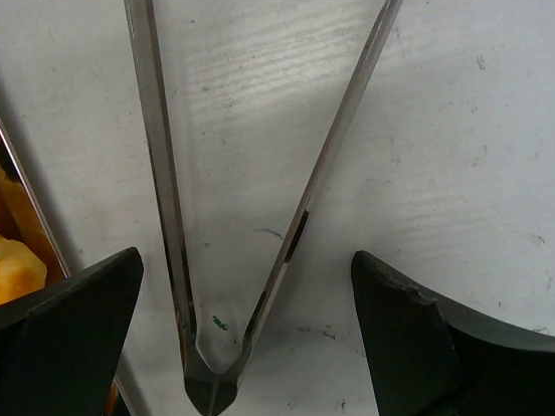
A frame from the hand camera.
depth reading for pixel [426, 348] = 0.085 m.
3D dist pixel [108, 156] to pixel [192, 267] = 0.054 m.
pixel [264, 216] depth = 0.149 m.
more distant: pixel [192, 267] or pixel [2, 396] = Pixel [192, 267].
